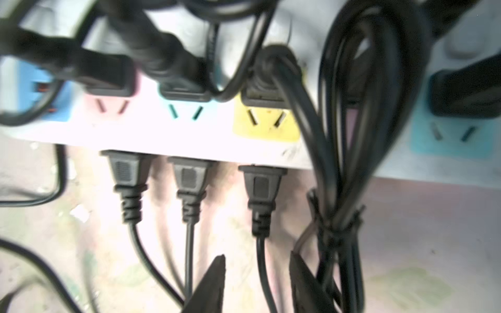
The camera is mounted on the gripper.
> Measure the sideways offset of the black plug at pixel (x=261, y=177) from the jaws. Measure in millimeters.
Right: 5 millimeters
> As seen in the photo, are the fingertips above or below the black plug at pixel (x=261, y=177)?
Below
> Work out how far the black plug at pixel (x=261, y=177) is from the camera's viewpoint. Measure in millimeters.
About 100 millimeters
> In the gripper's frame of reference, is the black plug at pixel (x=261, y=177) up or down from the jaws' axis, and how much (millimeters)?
Up: 35 millimeters
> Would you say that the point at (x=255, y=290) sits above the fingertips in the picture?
No
